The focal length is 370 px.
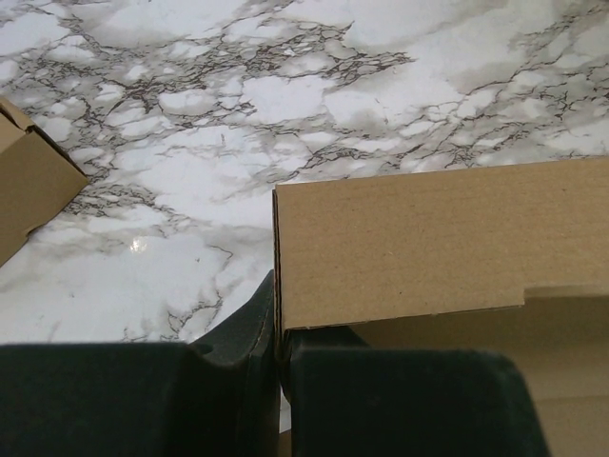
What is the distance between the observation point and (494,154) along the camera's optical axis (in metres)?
0.242

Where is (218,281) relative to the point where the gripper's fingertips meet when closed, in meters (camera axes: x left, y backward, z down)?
(0.044, -0.063, 0.009)

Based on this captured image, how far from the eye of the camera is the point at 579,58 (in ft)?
0.892

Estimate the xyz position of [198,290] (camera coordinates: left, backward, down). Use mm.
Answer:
(61, -210, 33)

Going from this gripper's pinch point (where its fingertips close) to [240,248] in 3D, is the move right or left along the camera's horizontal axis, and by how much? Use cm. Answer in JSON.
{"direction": "left", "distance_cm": 3.3}

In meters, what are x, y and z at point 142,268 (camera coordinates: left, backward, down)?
(0.095, -0.215, 0.021)

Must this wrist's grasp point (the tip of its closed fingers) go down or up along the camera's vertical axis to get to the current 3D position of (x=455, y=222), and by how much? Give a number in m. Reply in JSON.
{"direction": "up", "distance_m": 0.021}

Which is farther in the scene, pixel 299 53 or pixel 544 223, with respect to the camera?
pixel 299 53

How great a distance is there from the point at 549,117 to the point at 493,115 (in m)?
0.039

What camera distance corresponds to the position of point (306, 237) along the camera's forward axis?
97mm

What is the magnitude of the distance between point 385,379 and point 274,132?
0.232m

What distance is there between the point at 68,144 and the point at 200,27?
131 mm

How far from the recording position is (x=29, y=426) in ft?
0.098

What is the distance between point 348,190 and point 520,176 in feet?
0.154

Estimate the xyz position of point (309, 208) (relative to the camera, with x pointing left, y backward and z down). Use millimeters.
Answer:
(-1, -102, -7)

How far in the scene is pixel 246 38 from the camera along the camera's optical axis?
279 millimetres

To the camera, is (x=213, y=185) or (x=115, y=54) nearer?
(x=213, y=185)

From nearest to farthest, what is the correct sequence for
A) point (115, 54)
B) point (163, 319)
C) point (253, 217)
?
point (163, 319) < point (253, 217) < point (115, 54)

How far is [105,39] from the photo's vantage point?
0.280 metres

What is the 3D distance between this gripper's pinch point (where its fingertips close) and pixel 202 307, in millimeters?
81

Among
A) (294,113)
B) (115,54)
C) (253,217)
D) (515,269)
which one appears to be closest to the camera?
(515,269)

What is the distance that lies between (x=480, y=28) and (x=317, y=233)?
0.276 m

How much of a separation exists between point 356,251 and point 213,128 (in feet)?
0.623

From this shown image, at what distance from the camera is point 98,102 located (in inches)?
10.17

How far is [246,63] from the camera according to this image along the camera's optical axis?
0.270 meters

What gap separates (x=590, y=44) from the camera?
0.907 feet

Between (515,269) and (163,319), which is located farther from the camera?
(163,319)
